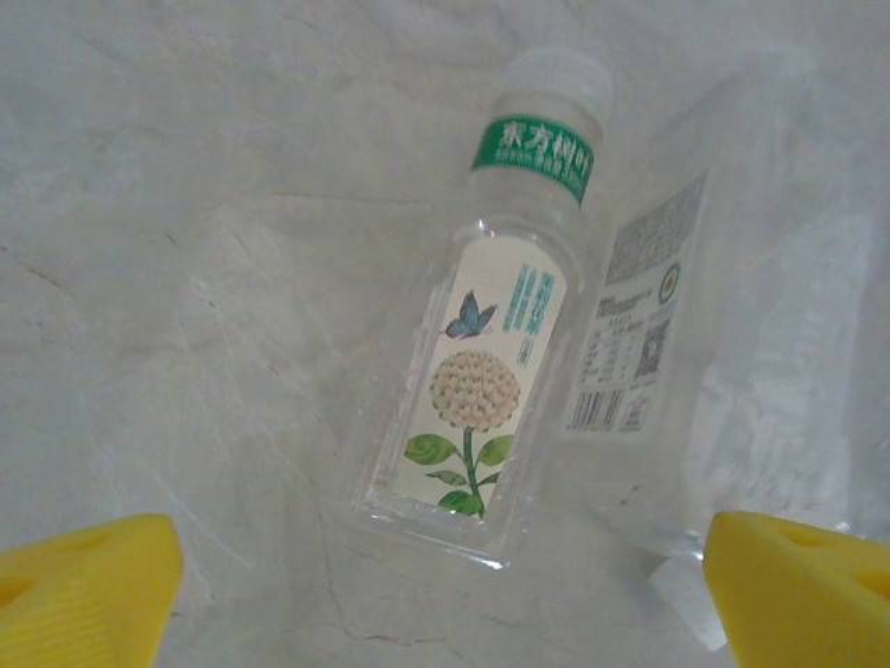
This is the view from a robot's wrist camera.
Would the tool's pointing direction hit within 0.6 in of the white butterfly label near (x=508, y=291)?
No
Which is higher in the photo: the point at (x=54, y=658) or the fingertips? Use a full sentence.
In the photo, the fingertips appear higher than the point at (x=54, y=658).
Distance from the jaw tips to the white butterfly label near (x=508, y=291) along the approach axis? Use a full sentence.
Looking down the gripper's axis, the fingertips are behind the white butterfly label near (x=508, y=291) by 7.4 cm.
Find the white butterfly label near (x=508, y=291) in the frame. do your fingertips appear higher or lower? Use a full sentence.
In the frame, the fingertips appear lower than the white butterfly label near (x=508, y=291).
